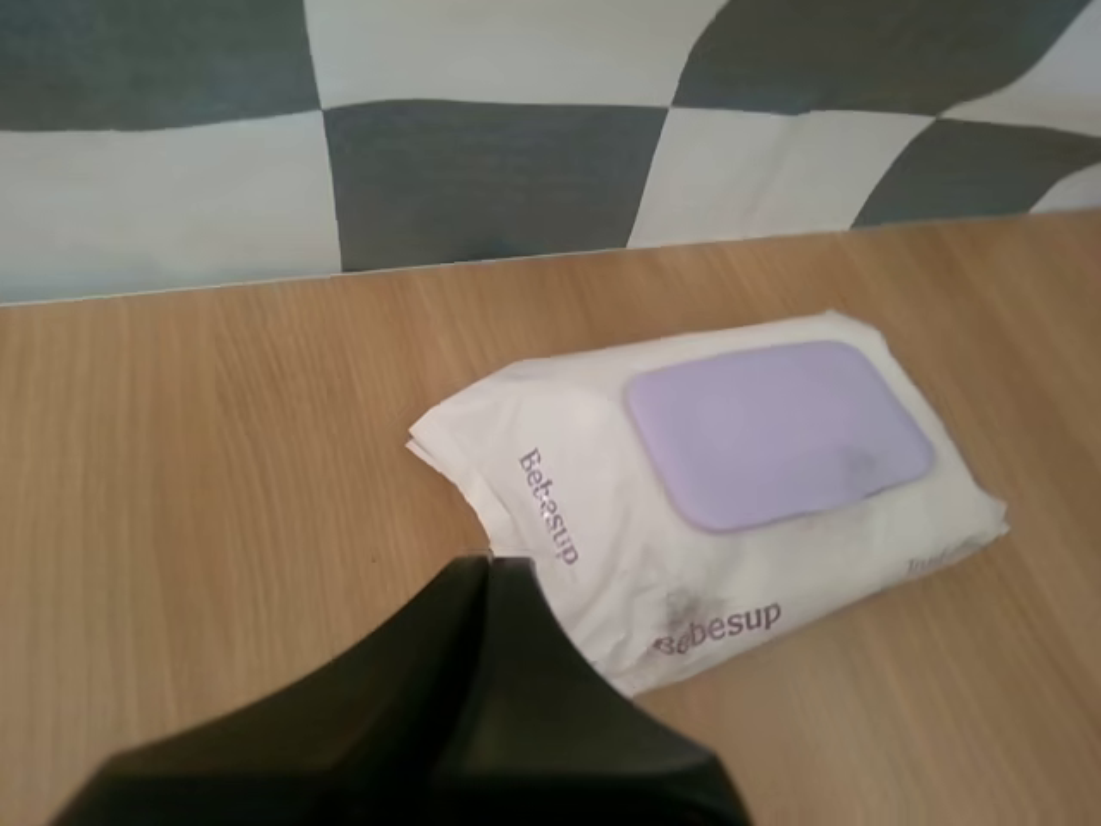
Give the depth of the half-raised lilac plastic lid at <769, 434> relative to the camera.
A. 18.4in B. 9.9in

B

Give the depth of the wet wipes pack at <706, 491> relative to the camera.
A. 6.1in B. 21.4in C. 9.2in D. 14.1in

C

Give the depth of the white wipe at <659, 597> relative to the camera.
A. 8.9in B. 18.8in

A

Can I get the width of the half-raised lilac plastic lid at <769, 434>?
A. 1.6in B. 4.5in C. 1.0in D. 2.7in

D

